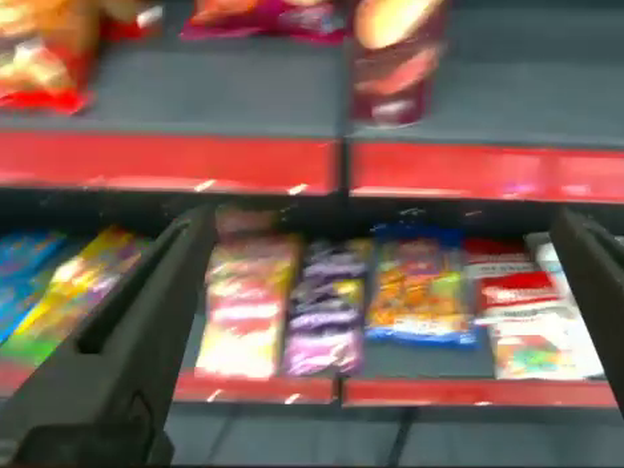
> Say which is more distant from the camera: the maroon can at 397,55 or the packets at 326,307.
The packets.
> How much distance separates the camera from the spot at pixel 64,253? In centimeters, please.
Approximately 81.2 centimeters.
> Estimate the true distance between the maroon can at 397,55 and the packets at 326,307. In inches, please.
Approximately 18.1 inches.
